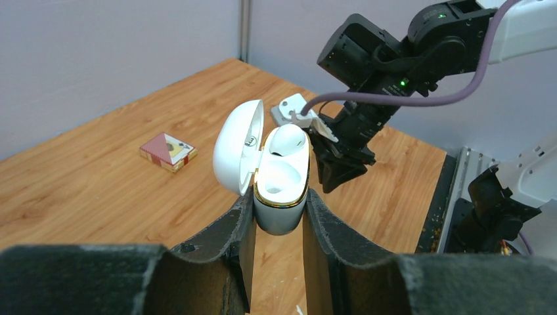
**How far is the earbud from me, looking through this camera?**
13.2 cm

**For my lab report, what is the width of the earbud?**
1.4 cm

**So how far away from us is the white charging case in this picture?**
11.1 cm

